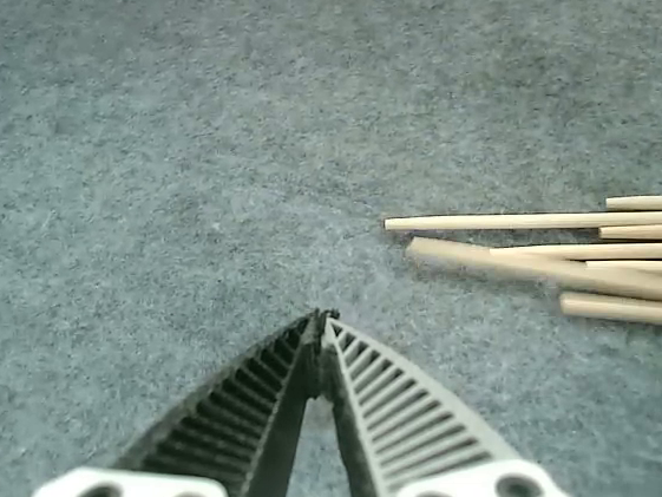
Question: Is it pixel <144, 324> or pixel <281, 45> that's farther from the camera?
Answer: pixel <281, 45>

Question: Please compute the straight-line distance between pixel <281, 45> and pixel <100, 479>. Answer in inches.
Answer: 10.0in

Question: How far does pixel <63, 115> lie from the point of view of this shot (inches)?
Answer: 10.9in

Question: Between pixel <168, 444> and pixel <295, 124>, which is nearer the lens?
Answer: pixel <168, 444>

Question: What's the camera's distance to pixel <327, 270> (inches)?
Answer: 8.4in

Question: Determine the distance from pixel <168, 444> to pixel <144, 324>. Answer in inches.
Answer: 5.2in

Question: Tell me the distance between pixel <327, 270> and pixel <295, 124>. Answer in inches.
Answer: 3.2in

Question: Quick one: depth of pixel <100, 479> (inches)?
Answer: 3.0in

